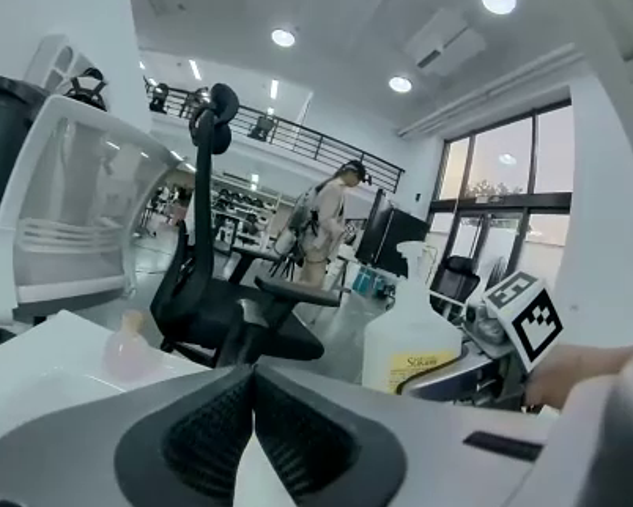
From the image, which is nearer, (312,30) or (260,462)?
(260,462)

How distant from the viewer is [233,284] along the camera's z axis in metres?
1.06

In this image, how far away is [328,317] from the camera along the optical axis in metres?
2.91

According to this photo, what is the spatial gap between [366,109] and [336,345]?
6.04 meters

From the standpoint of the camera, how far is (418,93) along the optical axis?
518.3 centimetres

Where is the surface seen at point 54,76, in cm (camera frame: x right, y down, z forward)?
(-215.9, -161.8, 95.0)

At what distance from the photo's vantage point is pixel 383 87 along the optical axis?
5.21 meters

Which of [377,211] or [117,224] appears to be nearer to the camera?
[117,224]

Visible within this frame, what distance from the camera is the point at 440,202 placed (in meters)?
5.60

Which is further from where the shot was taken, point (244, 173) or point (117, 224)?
point (244, 173)

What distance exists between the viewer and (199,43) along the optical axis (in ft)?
13.45

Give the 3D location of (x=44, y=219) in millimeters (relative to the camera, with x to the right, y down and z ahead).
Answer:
(-622, -79, 323)

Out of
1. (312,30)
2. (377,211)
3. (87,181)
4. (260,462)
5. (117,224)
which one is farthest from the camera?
(312,30)

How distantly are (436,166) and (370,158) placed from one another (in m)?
1.68

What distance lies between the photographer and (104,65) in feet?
5.15

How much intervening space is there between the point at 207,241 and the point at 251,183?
528.7cm

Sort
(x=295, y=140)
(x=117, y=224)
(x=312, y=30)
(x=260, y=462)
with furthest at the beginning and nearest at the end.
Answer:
(x=295, y=140), (x=312, y=30), (x=117, y=224), (x=260, y=462)

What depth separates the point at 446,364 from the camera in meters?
0.24

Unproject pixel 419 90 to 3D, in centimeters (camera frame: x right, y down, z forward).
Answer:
(264.7, -378.3, 507.9)

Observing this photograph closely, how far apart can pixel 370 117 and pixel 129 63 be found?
219.76 inches

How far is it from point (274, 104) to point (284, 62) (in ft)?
3.71

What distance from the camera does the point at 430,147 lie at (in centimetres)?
587.9

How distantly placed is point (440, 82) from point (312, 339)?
6343 millimetres
